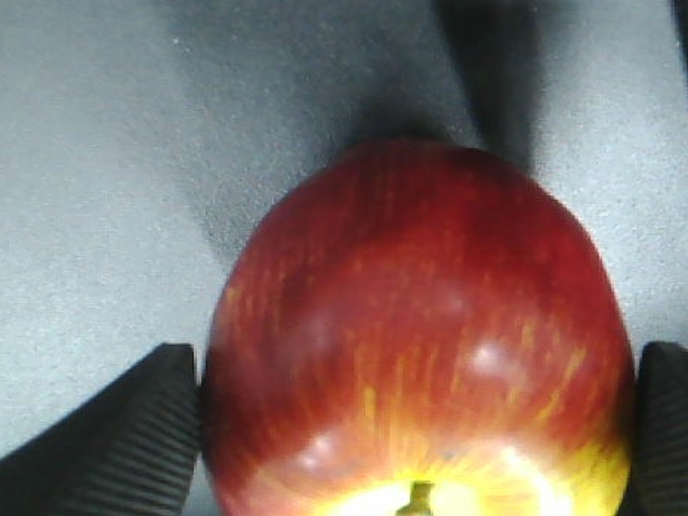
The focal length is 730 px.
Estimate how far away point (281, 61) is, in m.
0.151
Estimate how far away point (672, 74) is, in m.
0.151
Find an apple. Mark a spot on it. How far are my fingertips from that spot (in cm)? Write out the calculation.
Where the fingertips would meet: pixel (418, 401), depth ≈ 12.0 cm
Apple: pixel (416, 386), depth ≈ 9.2 cm
Forward = object depth - fingertip depth = 9.2 - 12.0 = -2.8 cm
Right of the fingertips ≈ 0.0 cm
Down from the fingertips ≈ -0.9 cm
Distance = √(forward² + right² + down²) = √((-2.8)² + 0.0² + (-0.9)²) = 2.9 cm
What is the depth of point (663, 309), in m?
0.175
